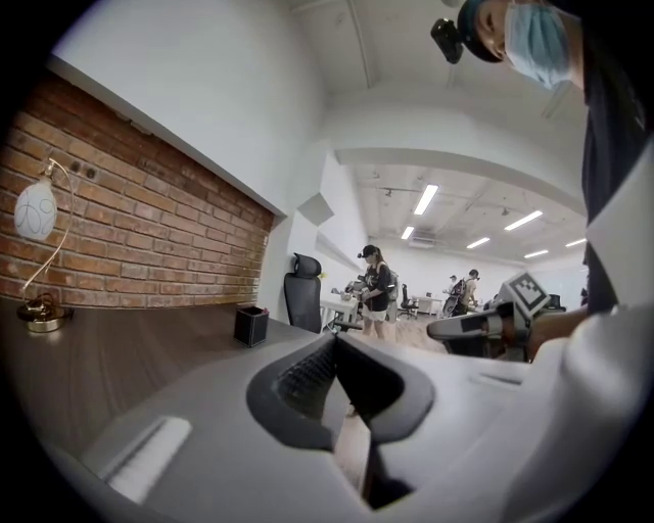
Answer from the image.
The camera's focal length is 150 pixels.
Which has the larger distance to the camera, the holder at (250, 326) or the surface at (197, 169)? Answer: the surface at (197, 169)
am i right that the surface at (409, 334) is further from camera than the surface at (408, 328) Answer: no
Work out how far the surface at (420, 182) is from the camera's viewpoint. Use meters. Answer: approx. 2.71 metres
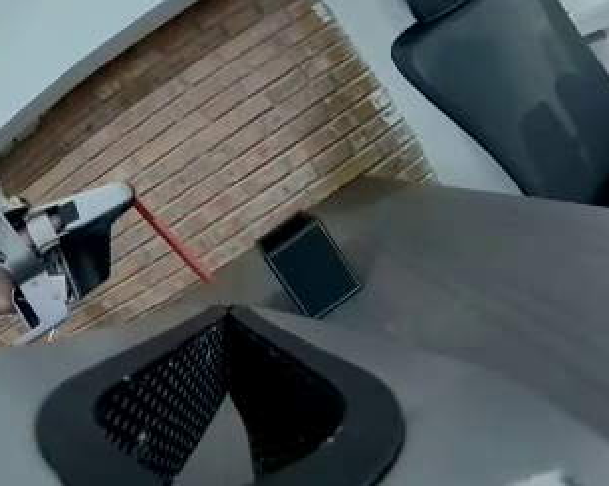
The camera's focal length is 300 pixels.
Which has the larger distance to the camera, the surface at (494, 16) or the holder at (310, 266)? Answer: the surface at (494, 16)
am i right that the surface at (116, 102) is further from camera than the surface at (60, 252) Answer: yes
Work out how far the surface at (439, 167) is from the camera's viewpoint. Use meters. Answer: approx. 0.86 metres
